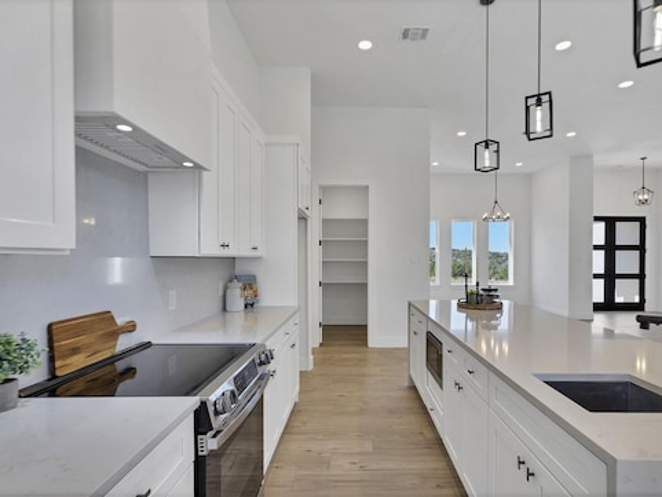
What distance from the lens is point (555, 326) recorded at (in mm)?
2277

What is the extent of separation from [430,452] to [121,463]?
2227 millimetres

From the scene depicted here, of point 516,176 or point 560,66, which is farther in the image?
point 516,176

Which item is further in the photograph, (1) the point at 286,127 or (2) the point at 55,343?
(1) the point at 286,127

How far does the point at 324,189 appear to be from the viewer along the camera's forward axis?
6524 millimetres

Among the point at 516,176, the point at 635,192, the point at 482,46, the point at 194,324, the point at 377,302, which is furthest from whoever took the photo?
the point at 516,176

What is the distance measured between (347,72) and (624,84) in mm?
3422

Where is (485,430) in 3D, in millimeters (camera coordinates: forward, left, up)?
(1593, -708, -830)

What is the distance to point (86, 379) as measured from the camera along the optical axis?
146 centimetres

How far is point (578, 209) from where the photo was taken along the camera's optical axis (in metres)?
7.18

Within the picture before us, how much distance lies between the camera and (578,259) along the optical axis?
284 inches

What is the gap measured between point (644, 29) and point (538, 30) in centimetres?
133

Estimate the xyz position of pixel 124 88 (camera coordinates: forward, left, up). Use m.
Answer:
(1.21, 0.66, 0.51)

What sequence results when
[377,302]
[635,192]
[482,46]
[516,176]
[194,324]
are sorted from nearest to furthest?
[194,324]
[482,46]
[377,302]
[635,192]
[516,176]

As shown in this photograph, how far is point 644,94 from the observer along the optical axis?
14.4 ft

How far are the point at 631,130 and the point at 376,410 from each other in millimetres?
6287

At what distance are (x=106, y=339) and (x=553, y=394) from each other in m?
1.84

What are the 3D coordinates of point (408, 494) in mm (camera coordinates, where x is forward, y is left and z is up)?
(2047, -451, -1422)

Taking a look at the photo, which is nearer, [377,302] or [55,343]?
[55,343]

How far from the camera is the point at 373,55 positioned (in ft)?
12.9

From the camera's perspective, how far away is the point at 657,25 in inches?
58.7

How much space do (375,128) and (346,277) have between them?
109 inches

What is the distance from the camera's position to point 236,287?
3062mm
